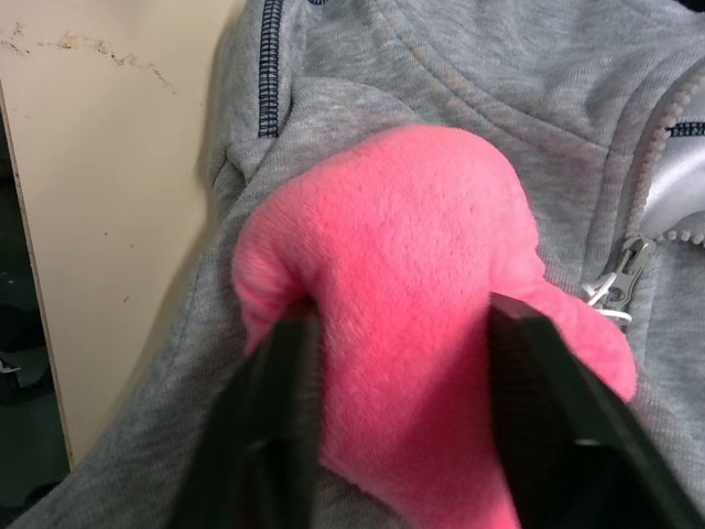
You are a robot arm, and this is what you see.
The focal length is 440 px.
[request] Work out how far the spot at (218, 218) is from the camera's viewpoint. Measure in cm.
[reply] 13.9cm.
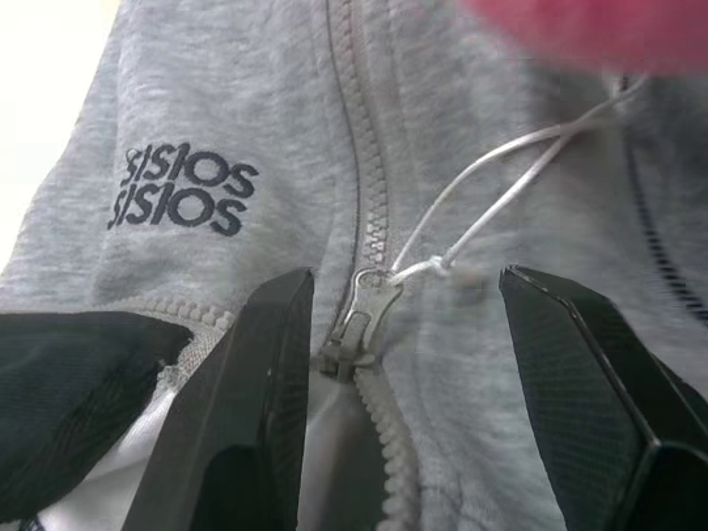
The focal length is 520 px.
[request] Work out how far the spot at (407, 55) is from the camera's viewpoint. Measure in cm.
[reply] 12.4cm.
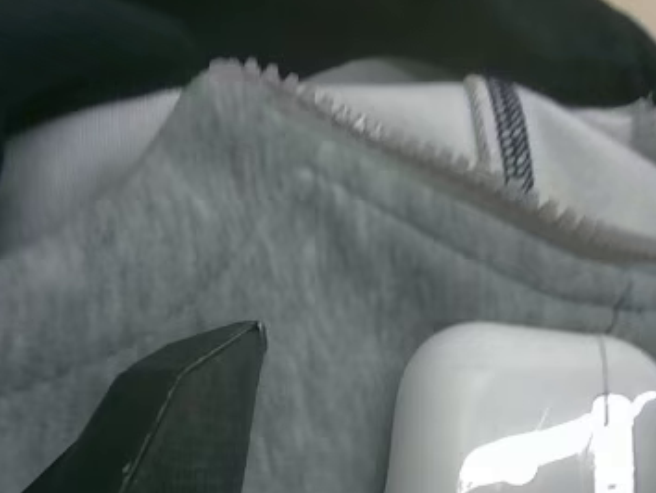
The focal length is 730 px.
[request] Work out how far the spot at (334, 360) is from the camera's viewpoint. Measure in cm.
[reply] 10.8cm.
